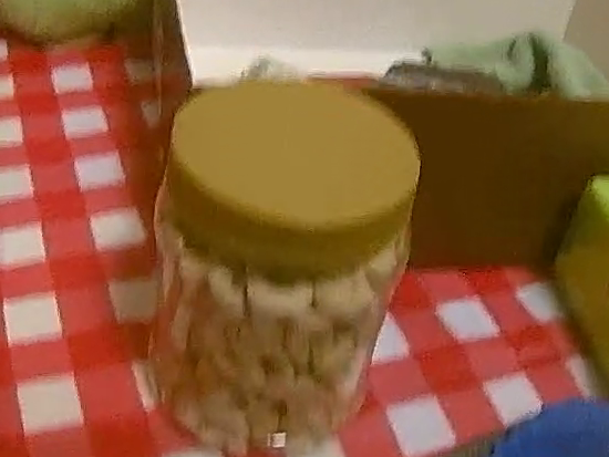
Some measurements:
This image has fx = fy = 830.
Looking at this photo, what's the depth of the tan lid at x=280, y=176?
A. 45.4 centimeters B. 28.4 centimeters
B
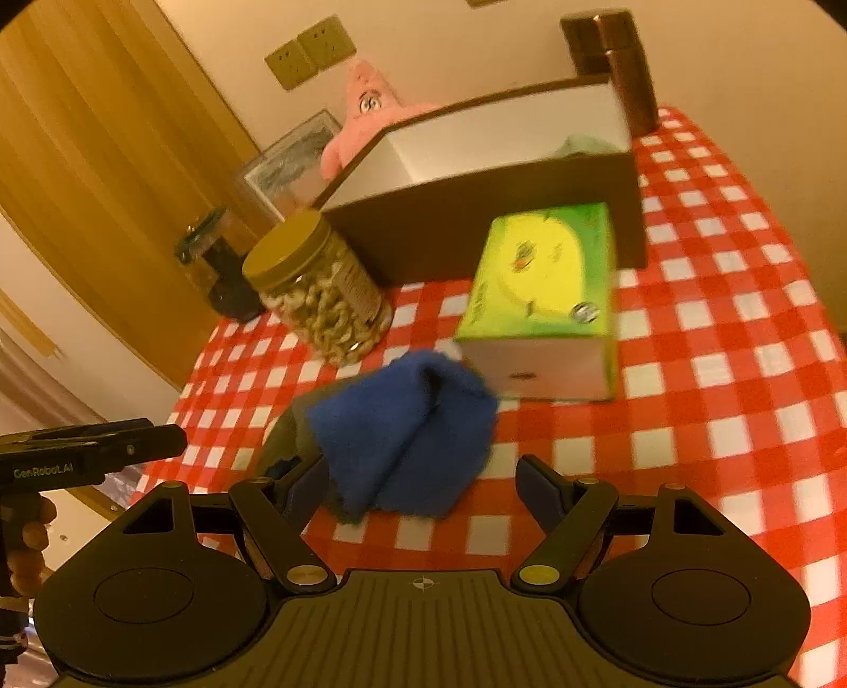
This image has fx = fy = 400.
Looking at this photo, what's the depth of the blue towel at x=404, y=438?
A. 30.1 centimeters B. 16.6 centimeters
A
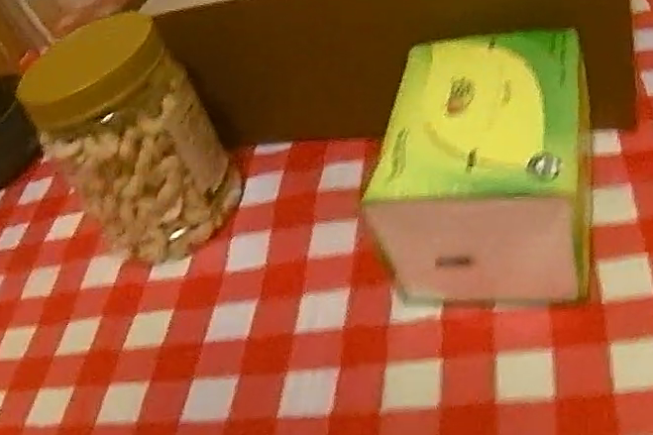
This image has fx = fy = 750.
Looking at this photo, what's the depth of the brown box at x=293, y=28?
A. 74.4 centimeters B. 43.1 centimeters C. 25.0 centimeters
B
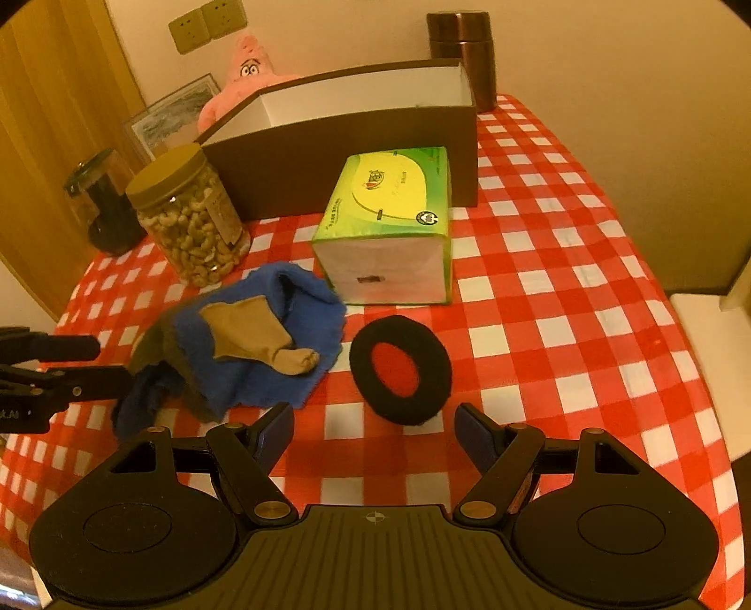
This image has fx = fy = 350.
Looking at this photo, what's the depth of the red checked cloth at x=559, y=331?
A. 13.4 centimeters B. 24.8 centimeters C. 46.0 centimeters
B
